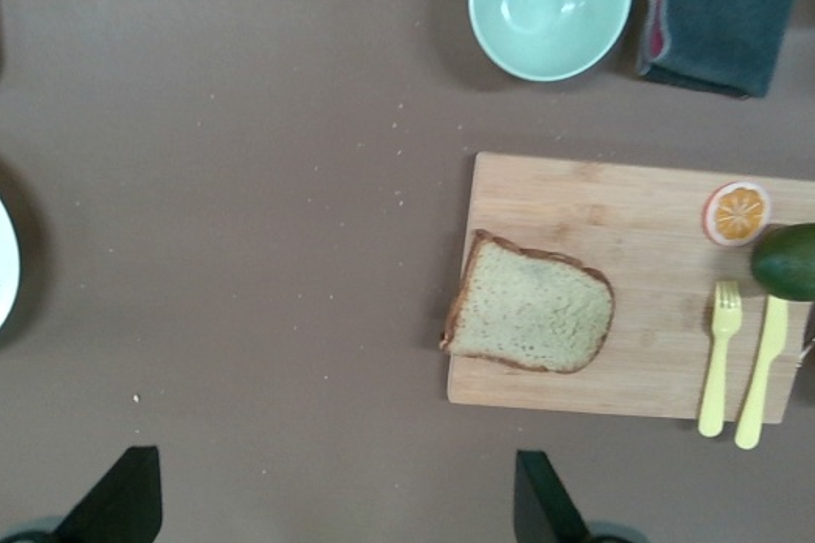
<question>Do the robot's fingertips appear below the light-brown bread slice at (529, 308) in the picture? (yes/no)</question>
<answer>yes</answer>
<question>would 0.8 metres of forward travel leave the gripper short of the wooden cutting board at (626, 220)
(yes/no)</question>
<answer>no</answer>
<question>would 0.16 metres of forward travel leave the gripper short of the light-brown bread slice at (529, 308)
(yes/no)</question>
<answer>yes</answer>
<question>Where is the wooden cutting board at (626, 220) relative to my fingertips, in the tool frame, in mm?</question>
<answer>229 millimetres right; 39 millimetres up; 372 millimetres forward</answer>
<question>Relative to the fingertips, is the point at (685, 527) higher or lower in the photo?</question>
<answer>lower</answer>
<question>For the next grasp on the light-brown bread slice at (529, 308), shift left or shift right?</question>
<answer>right</answer>
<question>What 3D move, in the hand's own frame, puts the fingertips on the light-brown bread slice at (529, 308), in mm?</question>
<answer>144 millimetres right; 39 millimetres down; 366 millimetres forward</answer>
